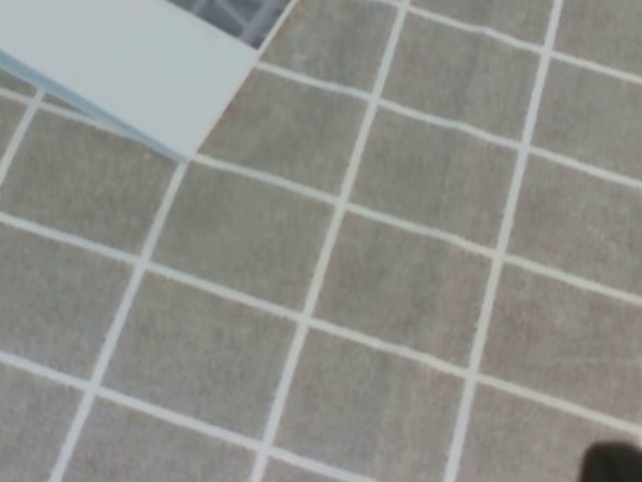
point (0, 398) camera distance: 28.4 cm
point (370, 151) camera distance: 34.0 cm
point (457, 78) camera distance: 35.9 cm
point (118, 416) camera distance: 28.8 cm
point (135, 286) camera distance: 30.6 cm
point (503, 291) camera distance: 32.5 cm
